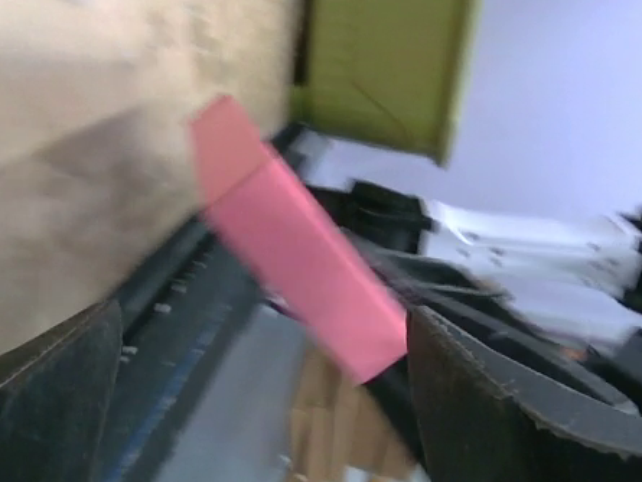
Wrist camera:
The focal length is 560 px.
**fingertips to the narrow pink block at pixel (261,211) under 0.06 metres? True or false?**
True.

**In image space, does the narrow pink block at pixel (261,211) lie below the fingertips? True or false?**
False.

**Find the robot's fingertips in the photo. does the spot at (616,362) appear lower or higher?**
Lower.

